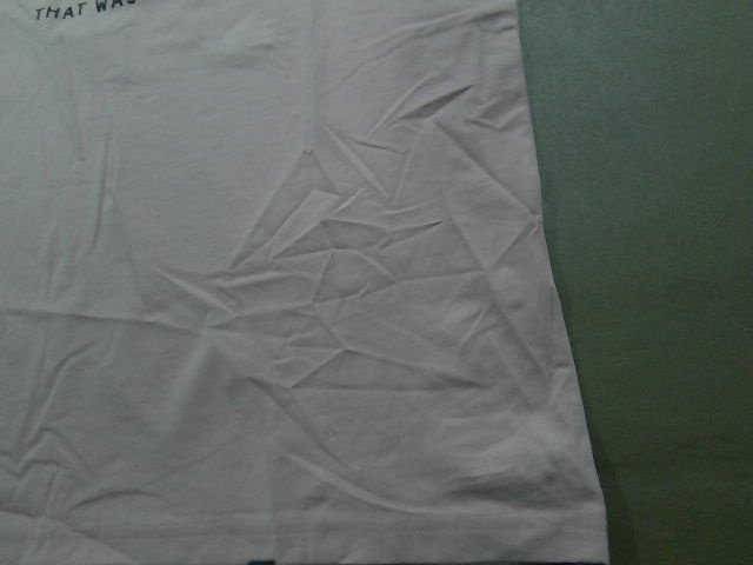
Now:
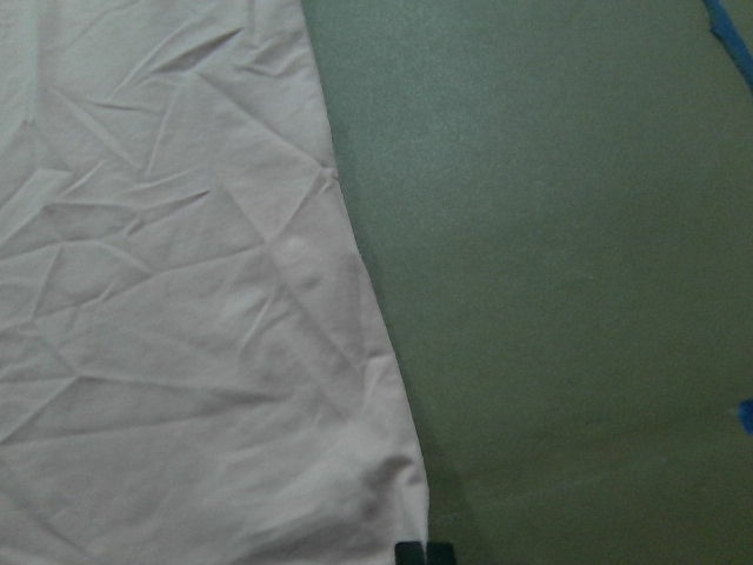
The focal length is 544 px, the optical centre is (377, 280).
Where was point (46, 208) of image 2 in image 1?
[322, 222]
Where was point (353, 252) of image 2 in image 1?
[551, 286]
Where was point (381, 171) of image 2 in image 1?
[578, 219]
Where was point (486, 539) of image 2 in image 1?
[631, 511]
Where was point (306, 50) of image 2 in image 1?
[524, 108]
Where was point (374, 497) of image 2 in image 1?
[554, 470]
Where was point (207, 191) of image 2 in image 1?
[439, 221]
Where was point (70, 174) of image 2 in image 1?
[338, 197]
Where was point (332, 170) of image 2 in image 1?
[539, 216]
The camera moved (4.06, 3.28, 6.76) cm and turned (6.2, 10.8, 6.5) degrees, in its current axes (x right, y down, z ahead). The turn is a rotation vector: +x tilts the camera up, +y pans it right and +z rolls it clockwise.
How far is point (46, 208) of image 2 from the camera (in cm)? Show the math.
Match in image 1: (322, 222)
Lens distortion: small
Without the rotation = (322, 222) rotated by (-6.2, -10.8, -6.5) degrees = (213, 293)
Parallax in x = 213 - 46 = 167 px
Pixels from centre = 213 - 377 = -164 px
Depth = (focal length * move right - pixels from centre * move ahead) / parallax = (544 * 4.06 - (-164) * 6.76) / 167 = (2208.64 - (-1108.64)) / 167 = 3317.28 / 167 = 19.9 cm
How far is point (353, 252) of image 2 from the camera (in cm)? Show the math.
Match in image 1: (551, 286)
Lens distortion: small
Without the rotation = (551, 286) rotated by (-6.2, -10.8, -6.5) degrees = (447, 330)
Parallax in x = 447 - 353 = 94 px
Pixels from centre = 447 - 377 = 70 px
Depth = (focal length * move right - pixels from centre * move ahead) / parallax = (544 * 4.06 - 70 * 6.76) / 94 = (2208.64 - 473.2) / 94 = 1735.44 / 94 = 18.5 cm
